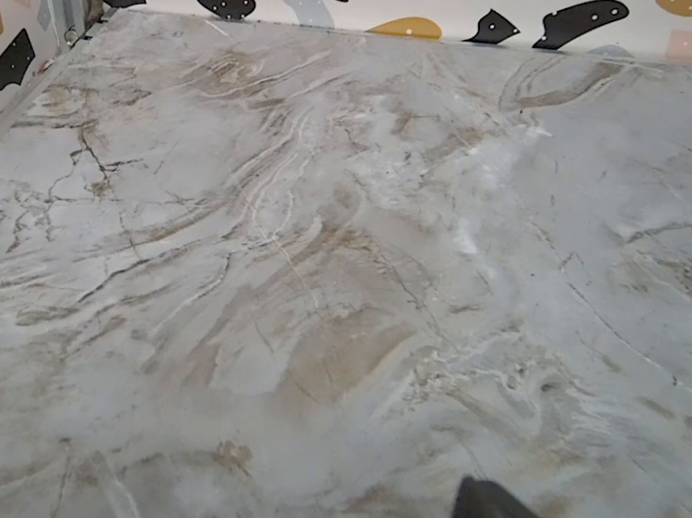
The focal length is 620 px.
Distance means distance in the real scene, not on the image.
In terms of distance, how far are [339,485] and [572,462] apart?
0.253 feet

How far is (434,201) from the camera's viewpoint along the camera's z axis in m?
0.33

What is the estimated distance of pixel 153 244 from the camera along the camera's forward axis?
0.950ft

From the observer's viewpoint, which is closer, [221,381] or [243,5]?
[221,381]

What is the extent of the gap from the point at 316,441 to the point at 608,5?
0.36 metres

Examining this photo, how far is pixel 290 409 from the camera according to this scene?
0.24 metres

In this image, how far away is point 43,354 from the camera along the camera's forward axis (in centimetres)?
23.9

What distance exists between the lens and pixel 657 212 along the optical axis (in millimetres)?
345

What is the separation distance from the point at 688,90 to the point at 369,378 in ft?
0.95

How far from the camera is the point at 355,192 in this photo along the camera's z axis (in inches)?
13.09

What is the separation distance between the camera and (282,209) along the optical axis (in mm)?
317

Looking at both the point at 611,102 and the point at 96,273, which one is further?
the point at 611,102

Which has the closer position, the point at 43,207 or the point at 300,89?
the point at 43,207

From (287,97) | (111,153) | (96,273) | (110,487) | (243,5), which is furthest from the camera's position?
(243,5)

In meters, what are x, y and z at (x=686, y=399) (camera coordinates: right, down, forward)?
(0.111, 0.043, 0.272)

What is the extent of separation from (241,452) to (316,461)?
0.03 m

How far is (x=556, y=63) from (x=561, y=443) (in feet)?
0.89

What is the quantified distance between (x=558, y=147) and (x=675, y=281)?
92mm

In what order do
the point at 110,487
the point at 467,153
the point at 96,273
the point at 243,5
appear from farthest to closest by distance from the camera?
1. the point at 243,5
2. the point at 467,153
3. the point at 96,273
4. the point at 110,487

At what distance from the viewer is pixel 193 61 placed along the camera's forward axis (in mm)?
420

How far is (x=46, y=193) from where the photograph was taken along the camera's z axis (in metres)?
0.31

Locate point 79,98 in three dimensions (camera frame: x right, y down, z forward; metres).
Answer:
(-0.173, -0.097, 0.373)

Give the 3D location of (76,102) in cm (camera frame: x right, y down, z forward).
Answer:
(-17.4, -9.4, 37.1)
